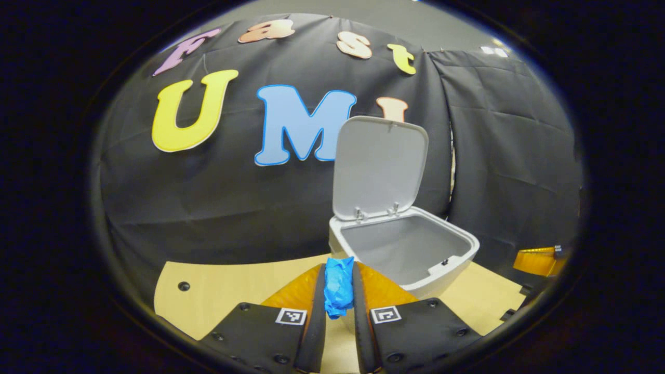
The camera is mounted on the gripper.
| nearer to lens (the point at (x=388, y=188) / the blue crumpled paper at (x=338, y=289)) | blue crumpled paper at (x=338, y=289) |
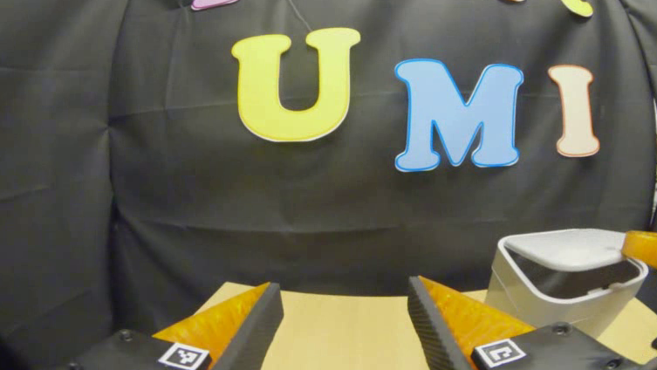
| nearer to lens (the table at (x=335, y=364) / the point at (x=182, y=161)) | table at (x=335, y=364) |
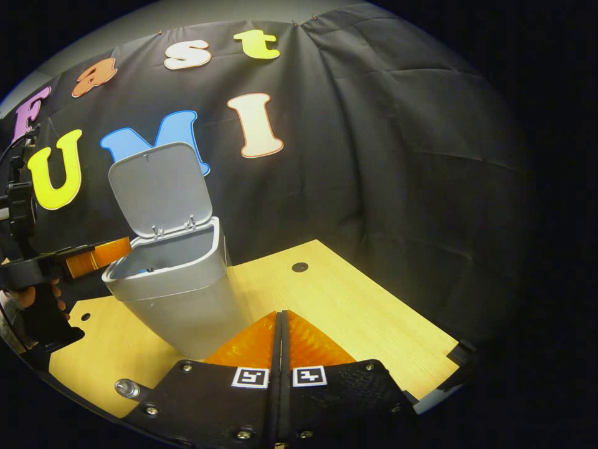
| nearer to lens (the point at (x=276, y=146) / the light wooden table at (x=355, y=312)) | light wooden table at (x=355, y=312) |
